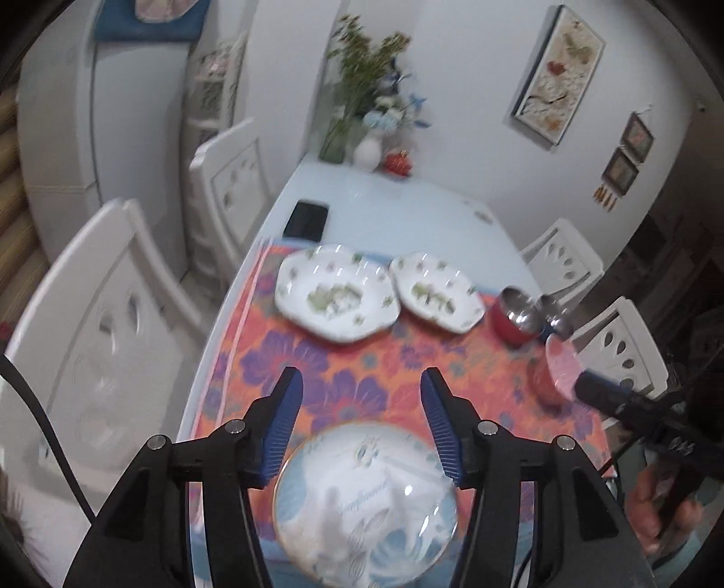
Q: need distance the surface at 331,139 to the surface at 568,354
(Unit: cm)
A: about 92.6 cm
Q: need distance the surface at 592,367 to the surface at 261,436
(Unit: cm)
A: about 100.0 cm
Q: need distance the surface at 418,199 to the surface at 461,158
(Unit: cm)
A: about 32.3 cm
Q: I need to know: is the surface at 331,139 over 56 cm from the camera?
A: yes
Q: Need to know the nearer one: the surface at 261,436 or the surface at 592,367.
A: the surface at 261,436
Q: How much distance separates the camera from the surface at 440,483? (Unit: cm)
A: about 26.6 cm
